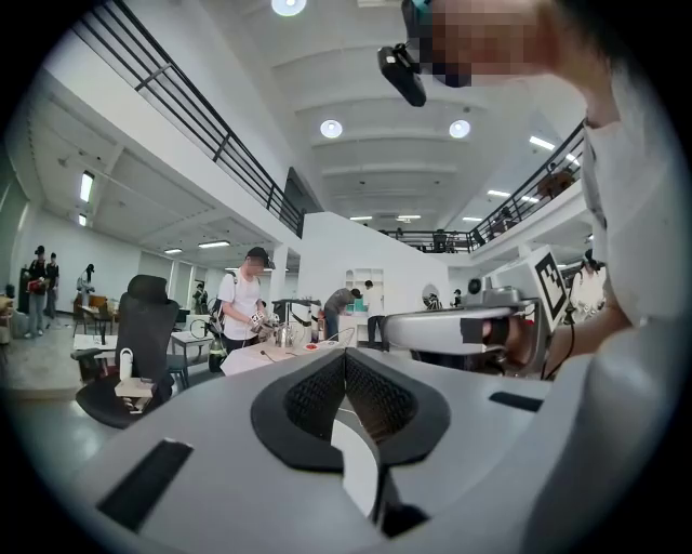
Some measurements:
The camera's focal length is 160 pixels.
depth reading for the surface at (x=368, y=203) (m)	6.85
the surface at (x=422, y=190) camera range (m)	5.87
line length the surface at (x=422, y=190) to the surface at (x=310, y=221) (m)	4.77
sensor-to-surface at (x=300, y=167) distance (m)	4.08
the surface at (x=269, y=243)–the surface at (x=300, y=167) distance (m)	2.35
